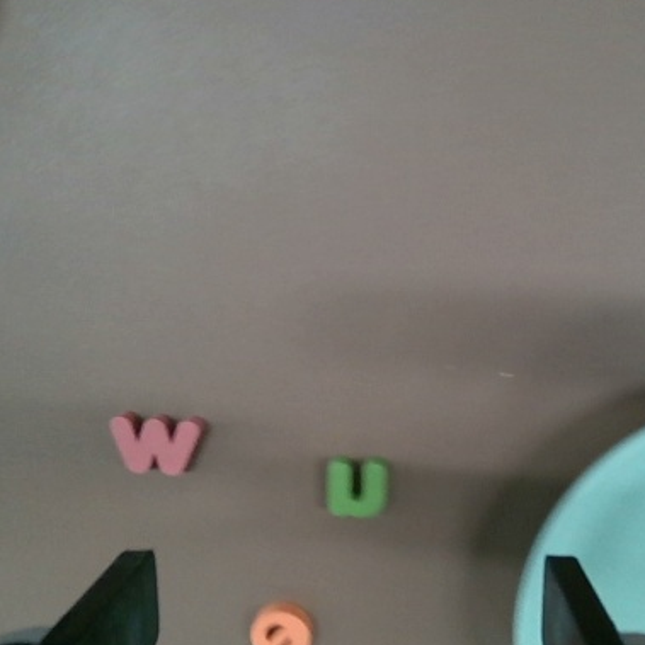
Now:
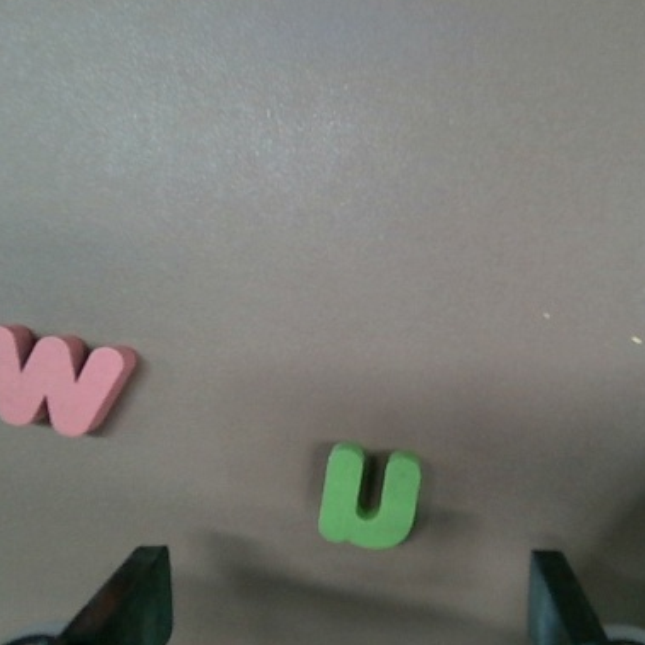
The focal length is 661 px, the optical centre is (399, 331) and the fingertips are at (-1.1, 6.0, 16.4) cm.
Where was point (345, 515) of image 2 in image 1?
[343, 500]
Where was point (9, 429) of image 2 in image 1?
[134, 476]
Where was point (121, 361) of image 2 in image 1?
[196, 427]
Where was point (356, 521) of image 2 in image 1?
[351, 503]
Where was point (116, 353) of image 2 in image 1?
[192, 423]
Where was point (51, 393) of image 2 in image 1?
[157, 452]
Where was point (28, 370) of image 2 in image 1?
[141, 440]
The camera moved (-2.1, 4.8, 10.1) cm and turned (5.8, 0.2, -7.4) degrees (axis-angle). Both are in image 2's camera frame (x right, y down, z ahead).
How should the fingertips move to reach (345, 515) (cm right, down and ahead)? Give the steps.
In image 1: (343, 500)
Lens distortion: small
With the camera's turn undone = (343, 500) rotated by (-5.8, -0.2, 7.4) degrees = (313, 564)
Shift in y = 564 − 515 = 49 px
Pixels from centre = 564 − 331 = 233 px
Depth = (focal length × move down − pixels from centre × move ahead) / shift = (661 × 4.8 − 233 × 10.1) / 49 = (3172.8 − 2353.3) / 49 = 819.5 / 49 = 16.7 cm
Right of the camera = (x − centre x) × depth / focal length = (345 − 399) × 16.7 / 661 = -1.4 cm
Down from the camera = (y − centre y) × depth / focal length = (515 − 331) × 16.7 / 661 = 4.6 cm
From the fingertips = (right, down, depth) − fingertips = (-1.4, 4.6, 16.7) − (-1.1, 6.0, 16.4) = (-0.3, -1.4, 0.3) cm
Is that point where the fingertips would close? maybe
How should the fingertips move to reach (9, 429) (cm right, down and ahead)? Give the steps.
In image 1: (134, 476)
Lens distortion: small
With the camera's turn undone = (134, 476) rotated by (-5.8, -0.2, 7.4) degrees = (103, 511)
Shift in x = 103 − 9 = 94 px
Pixels from centre = 103 − 399 = -296 px
Depth = (focal length × move right − pixels from centre × move ahead) / shift = (661 × (-2.1) − (-296) × 10.1) / 94 = (-1388.1 − (-2989.6)) / 94 = 1601.5 / 94 = 17.0 cm
Right of the camera = (x − centre x) × depth / focal length = (9 − 399) × 17.0 / 661 = -10.0 cm
Down from the camera = (y − centre y) × depth / focal length = (429 − 331) × 17.0 / 661 = 2.5 cm
From the fingertips = (right, down, depth) − fingertips = (-10.0, 2.5, 17.0) − (-1.1, 6.0, 16.4) = (-8.9, -3.5, 0.6) cm
Is that point where the fingertips would close? no
